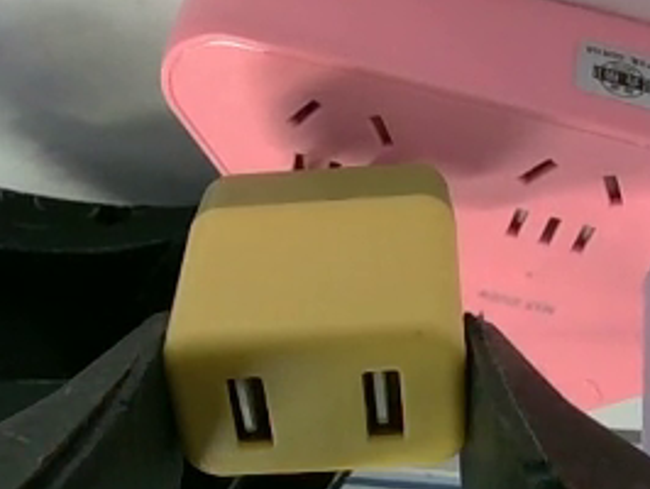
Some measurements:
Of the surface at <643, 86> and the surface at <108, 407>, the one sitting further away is the surface at <643, 86>.
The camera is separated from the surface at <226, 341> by 0.125 m.
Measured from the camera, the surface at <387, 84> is 0.158 m away.
